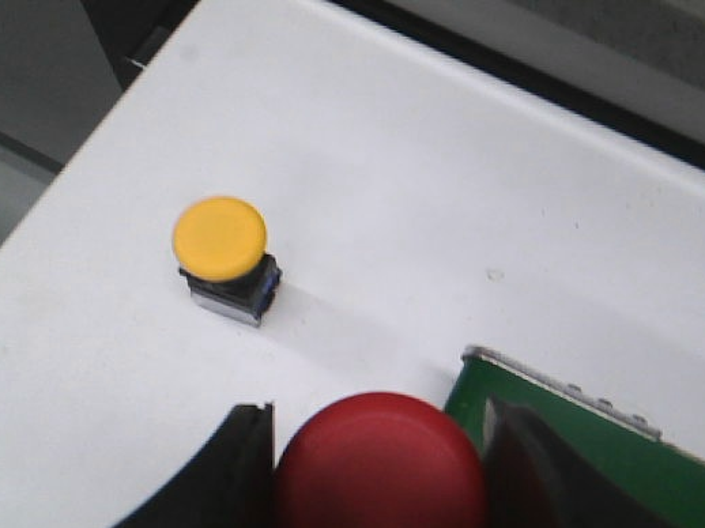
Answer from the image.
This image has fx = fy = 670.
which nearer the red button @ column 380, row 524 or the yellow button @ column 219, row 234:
the red button
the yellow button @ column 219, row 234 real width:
37 mm
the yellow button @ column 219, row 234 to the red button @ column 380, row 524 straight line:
188 mm
